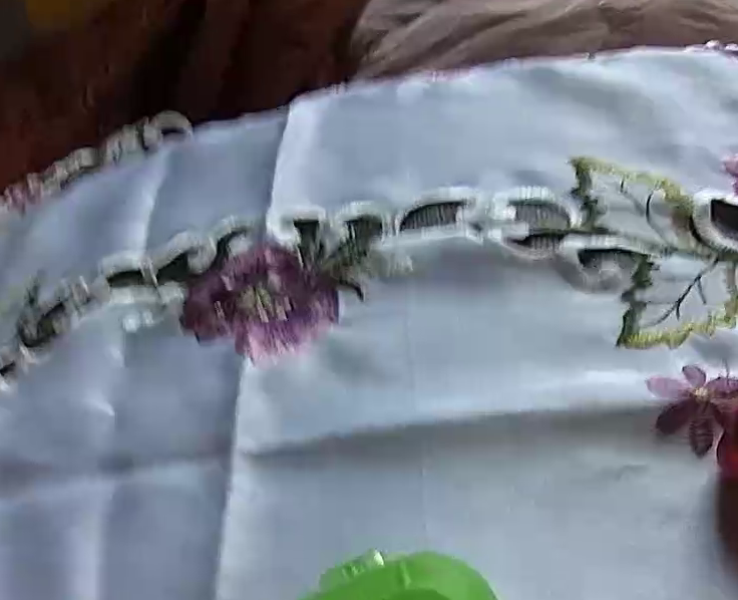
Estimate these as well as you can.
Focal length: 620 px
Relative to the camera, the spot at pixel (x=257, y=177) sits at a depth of 26.2 cm.
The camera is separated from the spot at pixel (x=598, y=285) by 18.1 cm.
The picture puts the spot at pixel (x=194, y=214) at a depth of 25.7 cm.
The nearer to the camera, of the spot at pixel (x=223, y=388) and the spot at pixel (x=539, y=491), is the spot at pixel (x=539, y=491).
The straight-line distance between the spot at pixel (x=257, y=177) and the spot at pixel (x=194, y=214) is 3.1 cm.
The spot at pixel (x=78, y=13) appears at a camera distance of 68.8 cm.
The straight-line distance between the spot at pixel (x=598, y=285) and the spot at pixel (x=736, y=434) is 6.9 cm.
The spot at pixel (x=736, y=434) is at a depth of 12.3 cm.
